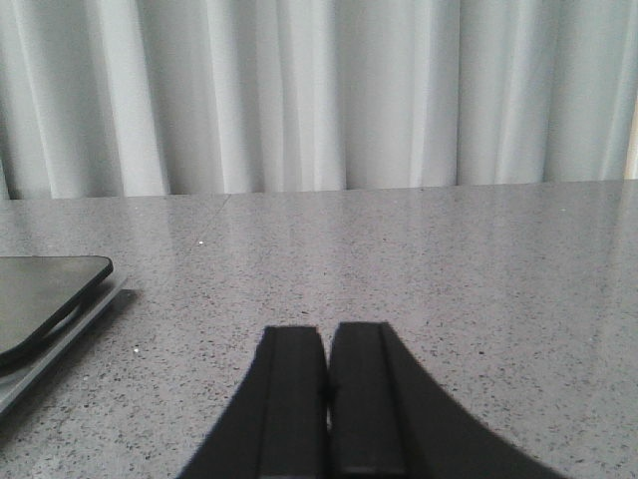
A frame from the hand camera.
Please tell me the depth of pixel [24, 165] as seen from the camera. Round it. Depth: 29 in.
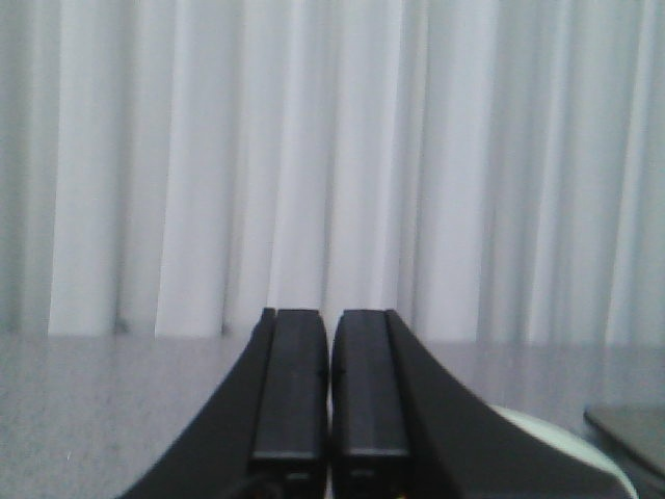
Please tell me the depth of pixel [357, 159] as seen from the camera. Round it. Depth: 29 in.
